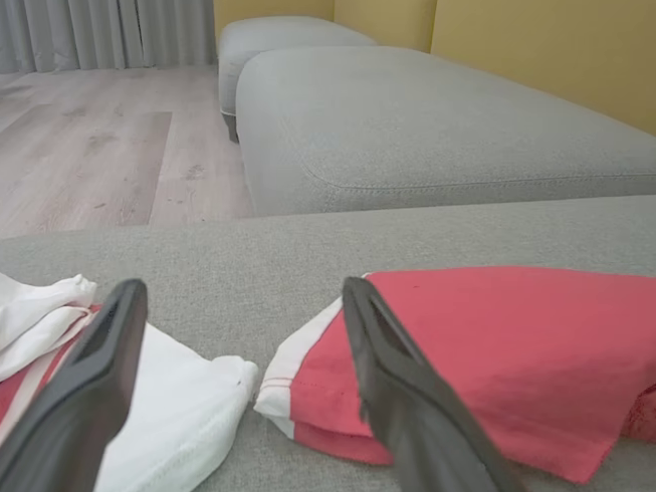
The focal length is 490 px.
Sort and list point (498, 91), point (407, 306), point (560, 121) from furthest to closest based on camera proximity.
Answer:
point (498, 91), point (560, 121), point (407, 306)

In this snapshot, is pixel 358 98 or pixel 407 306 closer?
pixel 407 306

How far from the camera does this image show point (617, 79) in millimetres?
925

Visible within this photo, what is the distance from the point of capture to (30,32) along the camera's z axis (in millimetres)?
3087

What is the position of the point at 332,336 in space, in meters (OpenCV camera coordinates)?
(0.001, 0.044, 0.237)

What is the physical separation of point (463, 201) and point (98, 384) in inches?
23.74

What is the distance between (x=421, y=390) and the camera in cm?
7.8

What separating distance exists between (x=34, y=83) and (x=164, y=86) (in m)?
0.90

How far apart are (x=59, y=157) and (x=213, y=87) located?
1.25m

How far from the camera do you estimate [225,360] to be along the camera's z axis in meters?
0.23

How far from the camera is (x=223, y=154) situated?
1710 millimetres

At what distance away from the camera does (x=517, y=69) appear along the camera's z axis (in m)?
1.20

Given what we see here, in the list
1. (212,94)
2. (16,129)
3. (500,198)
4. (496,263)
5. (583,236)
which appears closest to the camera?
(496,263)

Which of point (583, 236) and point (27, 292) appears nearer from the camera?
point (27, 292)

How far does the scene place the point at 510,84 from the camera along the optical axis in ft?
3.45

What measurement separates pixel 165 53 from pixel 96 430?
12.371 feet

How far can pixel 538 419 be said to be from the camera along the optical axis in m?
0.20

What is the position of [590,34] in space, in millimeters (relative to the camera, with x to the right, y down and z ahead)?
(478, -390, 987)

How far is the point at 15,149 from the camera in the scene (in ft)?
5.60

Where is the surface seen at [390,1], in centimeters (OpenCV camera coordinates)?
(22.4, -90.4, 188.1)

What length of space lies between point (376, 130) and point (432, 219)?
318 mm

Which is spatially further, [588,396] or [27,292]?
[27,292]

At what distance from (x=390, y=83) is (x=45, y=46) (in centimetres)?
319.3
